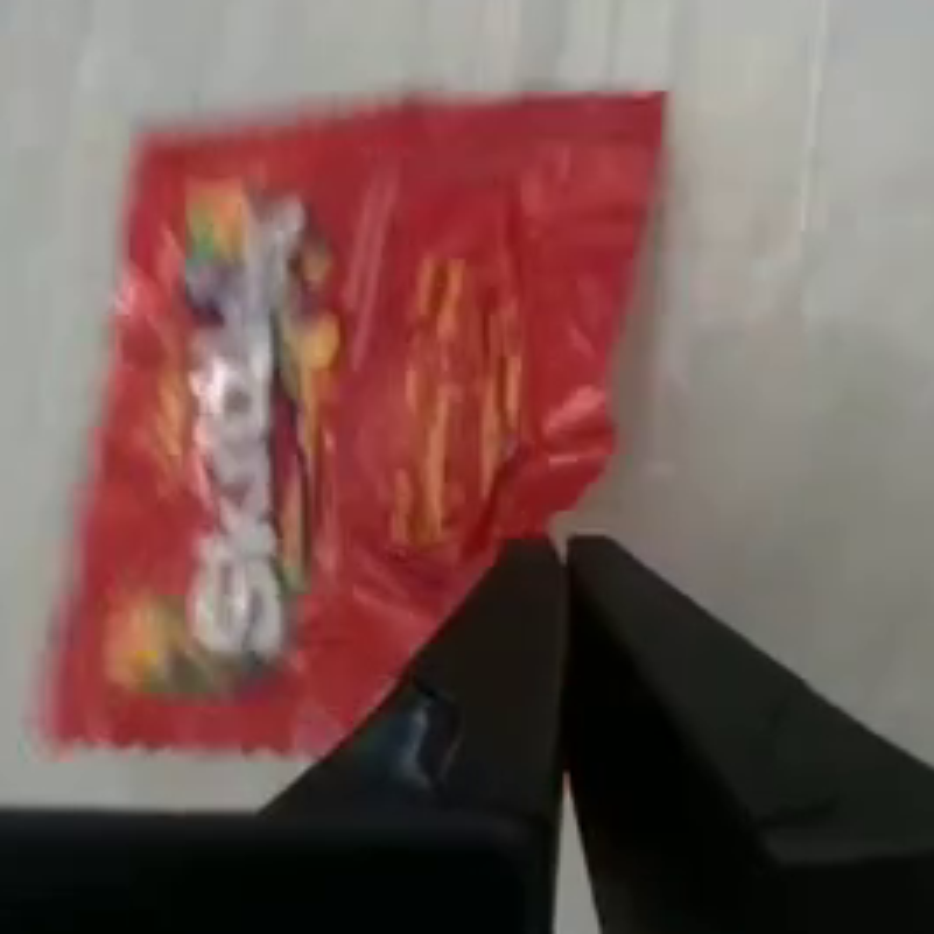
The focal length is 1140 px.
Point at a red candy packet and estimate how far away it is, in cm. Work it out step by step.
Position in the image: (376, 250)
Opposite edges: (301, 749), (403, 103)
Apparent span = √((403 − 301)² + (749 − 103)²) = 654 px
Real span ≈ 8.3 cm
Depth = focal length × real span ÷ apparent span = 1140 × 8.3 ÷ 654 = 14.5 cm
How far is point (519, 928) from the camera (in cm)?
3.5
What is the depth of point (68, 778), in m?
0.162
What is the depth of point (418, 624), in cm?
13.7
